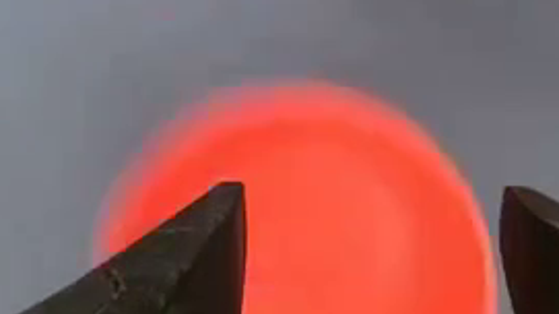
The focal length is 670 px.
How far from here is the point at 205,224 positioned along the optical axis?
0.09 m

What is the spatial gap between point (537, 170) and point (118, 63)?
211 millimetres

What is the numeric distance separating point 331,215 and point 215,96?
0.08 metres

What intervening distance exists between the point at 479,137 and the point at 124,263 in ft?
0.90

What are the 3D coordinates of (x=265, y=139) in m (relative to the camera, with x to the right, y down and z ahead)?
(-0.006, -0.008, 0.298)

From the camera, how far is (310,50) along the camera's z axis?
0.31 metres

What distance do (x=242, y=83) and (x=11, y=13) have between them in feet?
0.36

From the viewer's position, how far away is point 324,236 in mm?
317

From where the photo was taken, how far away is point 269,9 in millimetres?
301

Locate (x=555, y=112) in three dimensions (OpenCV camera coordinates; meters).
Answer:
(0.136, -0.022, 0.320)

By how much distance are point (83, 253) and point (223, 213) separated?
276 millimetres

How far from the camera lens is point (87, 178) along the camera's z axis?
0.34 meters

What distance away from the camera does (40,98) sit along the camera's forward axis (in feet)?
1.05

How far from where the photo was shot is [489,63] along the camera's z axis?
0.31 m

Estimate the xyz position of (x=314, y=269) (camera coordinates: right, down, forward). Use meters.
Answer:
(0.017, 0.053, 0.322)

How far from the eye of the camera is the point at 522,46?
0.31 meters

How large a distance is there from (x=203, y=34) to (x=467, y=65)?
0.412 feet

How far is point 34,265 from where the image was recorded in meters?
0.35
